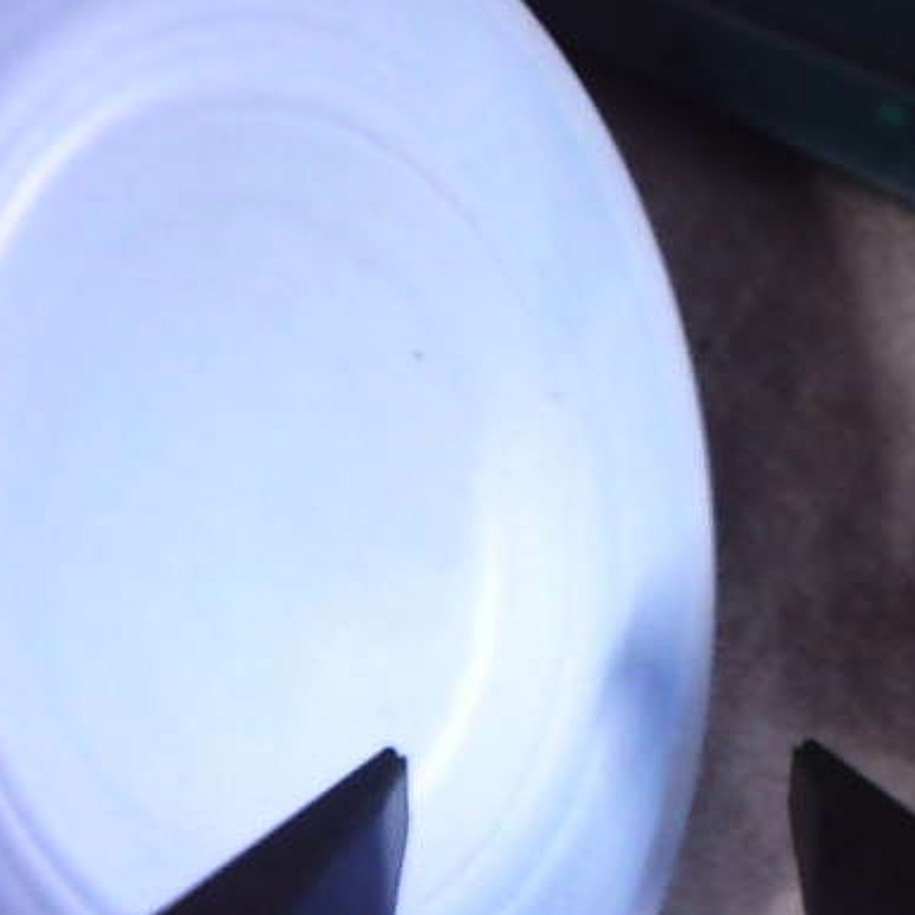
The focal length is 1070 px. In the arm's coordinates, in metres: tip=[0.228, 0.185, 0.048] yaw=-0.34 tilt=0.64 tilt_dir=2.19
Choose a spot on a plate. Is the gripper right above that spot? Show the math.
Plate: at (262, 443)
Where the gripper would land: (641, 763)
Gap right in the image ≈ -0.073 m
Gap up in the image ≈ 0.040 m
Image right, in the arm's axes = (cos(yaw), sin(yaw)) = (cos(-0.34), sin(-0.34)) = (0.943, -0.333)
Image up, in the arm's axes = (-sin(yaw), cos(yaw)) = (0.333, 0.943)
Move = gap right × image right + gap up × image up = -0.073 × (0.943, -0.333) + 0.040 × (0.333, 0.943) = (-0.056, 0.062) m
Goal = tip + move = (0.228, 0.185) + (-0.056, 0.062) = (0.172, 0.247) m
Length of the move = √((-0.056)² + 0.062²) = 0.084 m
Lined up (within 0.02 m)? 0.084 ≥ 0.02, so no
